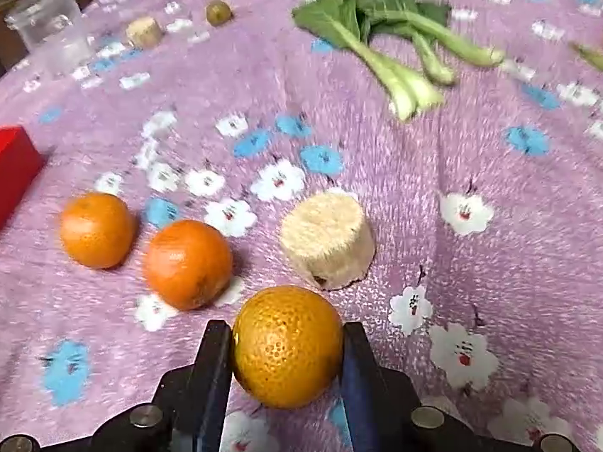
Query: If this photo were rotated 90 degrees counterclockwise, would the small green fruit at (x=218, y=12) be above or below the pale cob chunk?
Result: below
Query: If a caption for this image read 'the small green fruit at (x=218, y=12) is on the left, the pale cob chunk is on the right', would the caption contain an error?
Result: no
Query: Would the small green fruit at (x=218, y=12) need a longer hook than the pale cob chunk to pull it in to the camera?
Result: yes
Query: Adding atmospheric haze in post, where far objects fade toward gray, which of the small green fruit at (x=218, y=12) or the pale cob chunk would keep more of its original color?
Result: the pale cob chunk
